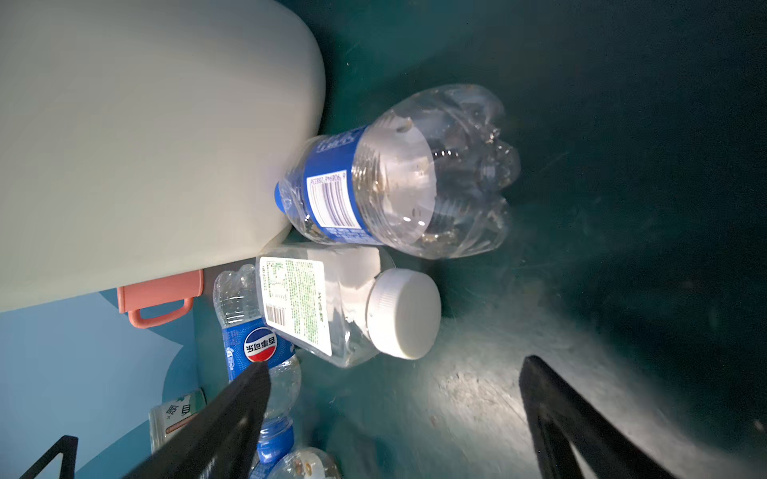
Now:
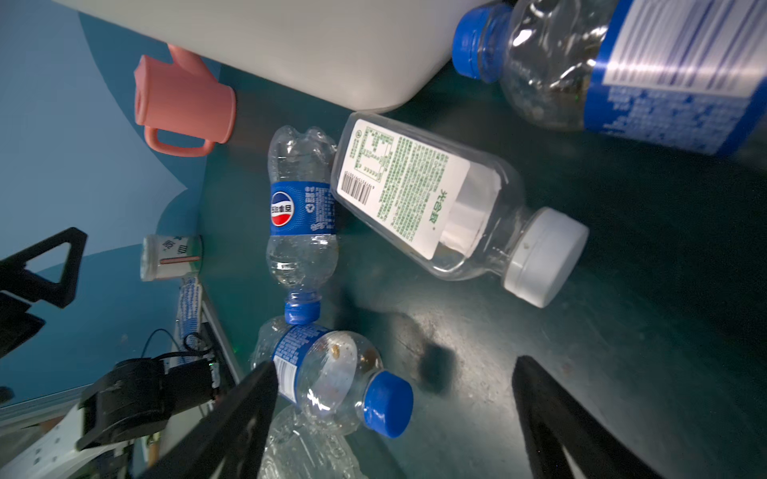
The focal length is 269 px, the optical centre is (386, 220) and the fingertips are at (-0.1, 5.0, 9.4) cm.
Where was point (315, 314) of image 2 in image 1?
[289, 442]
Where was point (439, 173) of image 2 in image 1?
[313, 278]
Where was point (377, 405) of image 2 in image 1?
out of view
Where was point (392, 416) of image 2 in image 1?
out of view
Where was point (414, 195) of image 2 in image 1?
[308, 303]
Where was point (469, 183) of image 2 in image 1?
[327, 278]
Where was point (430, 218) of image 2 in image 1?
[320, 318]
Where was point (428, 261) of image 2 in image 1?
[331, 357]
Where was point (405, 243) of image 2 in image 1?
[315, 347]
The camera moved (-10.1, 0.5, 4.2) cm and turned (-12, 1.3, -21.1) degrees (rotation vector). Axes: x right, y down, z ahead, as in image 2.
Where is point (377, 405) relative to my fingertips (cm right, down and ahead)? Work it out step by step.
In image 1: out of view, so can't triangulate
Depth ≈ 16.0 cm
Right of the camera ≈ -0.5 cm
Down from the camera ≈ 10.4 cm
Offset = (right, down, depth) - fingertips = (-0.5, 10.4, 16.0) - (-0.1, 5.0, 9.4) = (-0.4, 5.4, 6.6) cm
Between the fingers? no
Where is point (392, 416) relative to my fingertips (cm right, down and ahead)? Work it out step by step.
In image 1: out of view, so can't triangulate
Depth ≈ 15.9 cm
Right of the camera ≈ 0.4 cm
Down from the camera ≈ 10.9 cm
Offset = (right, down, depth) - fingertips = (0.4, 10.9, 15.9) - (-0.1, 5.0, 9.4) = (0.5, 5.9, 6.5) cm
Between the fingers? no
